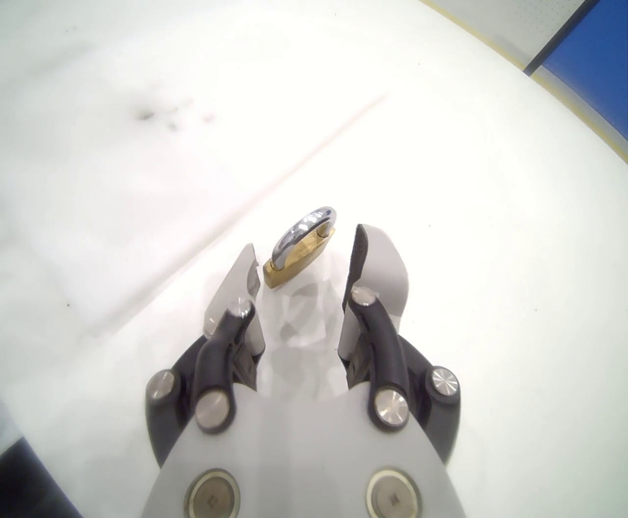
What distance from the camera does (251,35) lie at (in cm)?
22.9

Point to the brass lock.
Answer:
(299, 256)

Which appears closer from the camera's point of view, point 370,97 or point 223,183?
point 223,183

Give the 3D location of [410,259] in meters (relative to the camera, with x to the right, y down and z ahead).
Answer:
(0.073, 0.009, 0.172)

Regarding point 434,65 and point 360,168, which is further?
point 434,65

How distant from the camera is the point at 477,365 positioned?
154 millimetres

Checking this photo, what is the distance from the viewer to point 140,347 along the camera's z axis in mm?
124

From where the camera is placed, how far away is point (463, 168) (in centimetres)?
21.2

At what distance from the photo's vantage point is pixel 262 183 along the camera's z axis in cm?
17.2

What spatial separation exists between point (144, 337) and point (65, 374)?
0.142 feet

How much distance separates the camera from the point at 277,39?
0.762ft

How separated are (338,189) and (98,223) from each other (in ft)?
0.53

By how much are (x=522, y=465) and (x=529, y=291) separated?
12.2 centimetres

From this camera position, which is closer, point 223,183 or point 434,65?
point 223,183

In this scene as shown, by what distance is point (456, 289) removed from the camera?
0.17 metres

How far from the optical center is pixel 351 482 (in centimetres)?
4.6

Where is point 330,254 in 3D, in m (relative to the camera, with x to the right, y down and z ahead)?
(0.014, 0.005, 0.163)

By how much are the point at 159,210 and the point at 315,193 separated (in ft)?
0.35
